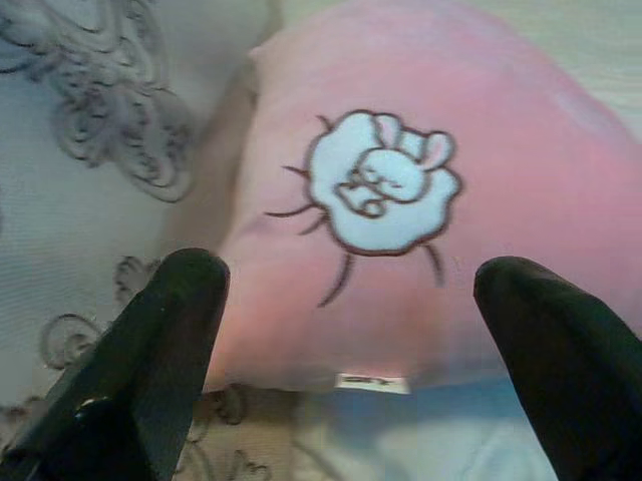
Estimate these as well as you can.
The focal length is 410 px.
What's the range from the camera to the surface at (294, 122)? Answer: Around 22.1 cm
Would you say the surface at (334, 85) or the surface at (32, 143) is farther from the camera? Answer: The surface at (334, 85)
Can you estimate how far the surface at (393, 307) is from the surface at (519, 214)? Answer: Around 6.7 cm
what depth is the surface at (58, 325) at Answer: Around 15.5 cm
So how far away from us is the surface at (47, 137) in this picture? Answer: Around 17.5 cm
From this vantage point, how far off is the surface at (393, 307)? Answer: Around 16.9 cm
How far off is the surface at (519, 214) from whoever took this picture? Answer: Around 17.4 cm
